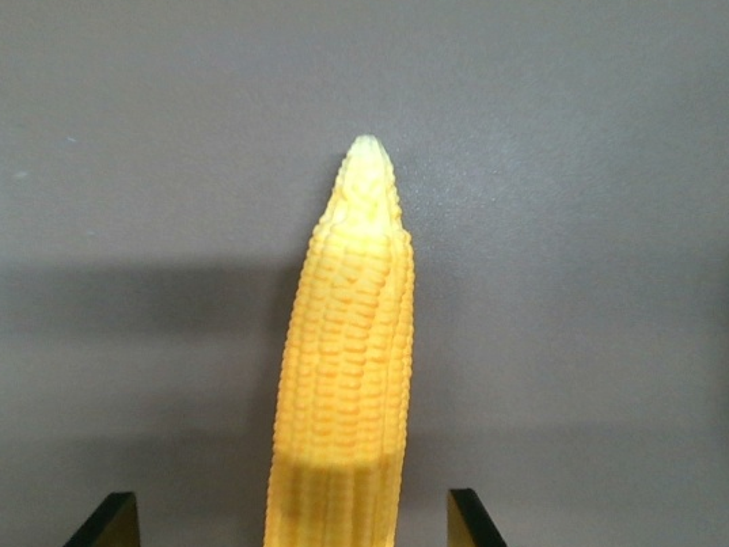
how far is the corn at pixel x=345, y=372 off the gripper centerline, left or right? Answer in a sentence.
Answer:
To be in line with the corn at pixel x=345, y=372, the fingertips should slide 1.6 centimeters right.
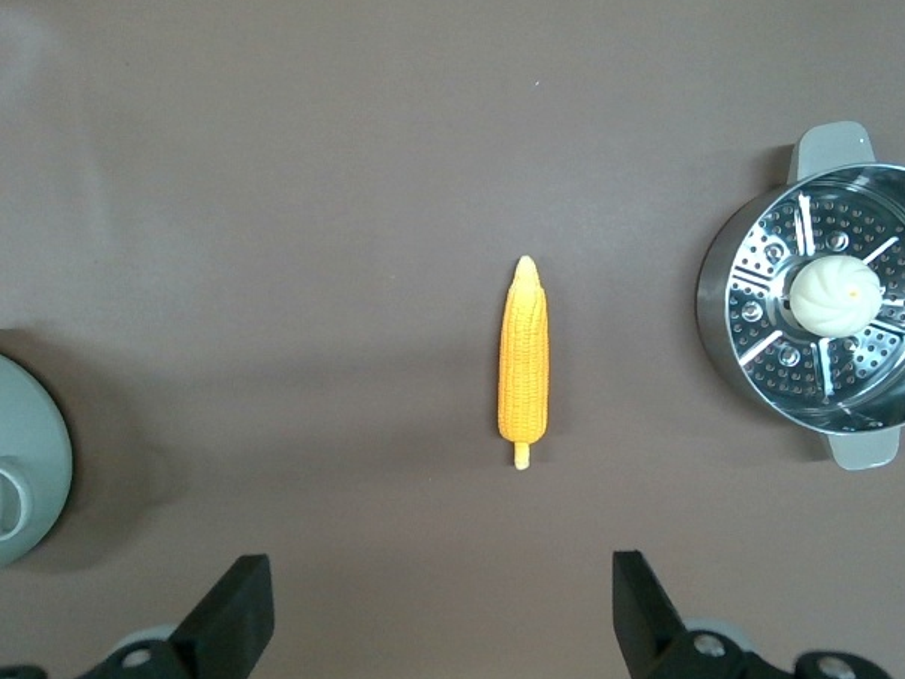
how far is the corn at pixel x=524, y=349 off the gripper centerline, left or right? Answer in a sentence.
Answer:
To be in line with the corn at pixel x=524, y=349, the fingertips should slide 5.4 centimeters right.
